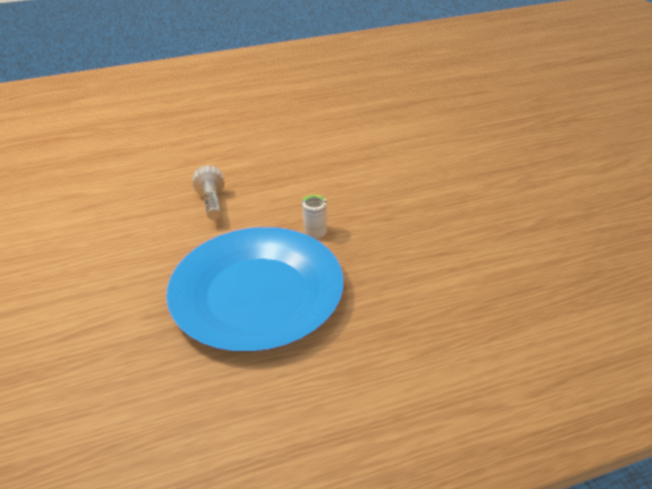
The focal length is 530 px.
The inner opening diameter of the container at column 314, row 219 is 2.6 centimetres.
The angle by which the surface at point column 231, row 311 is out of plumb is 90°.
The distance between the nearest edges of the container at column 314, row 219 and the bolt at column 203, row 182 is 11.9 centimetres.
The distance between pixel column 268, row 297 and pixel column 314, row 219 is 13.4 centimetres.
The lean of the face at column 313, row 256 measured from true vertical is 68°.
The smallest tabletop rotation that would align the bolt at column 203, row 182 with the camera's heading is 13°.
